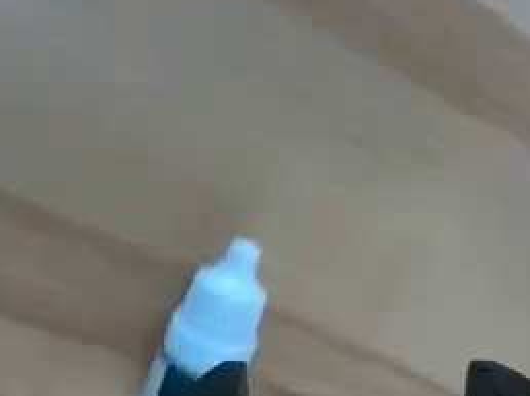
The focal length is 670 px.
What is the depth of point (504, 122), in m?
0.134
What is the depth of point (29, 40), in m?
0.116
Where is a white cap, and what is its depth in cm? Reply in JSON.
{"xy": [218, 314], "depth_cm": 12.9}
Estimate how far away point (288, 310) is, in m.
0.146
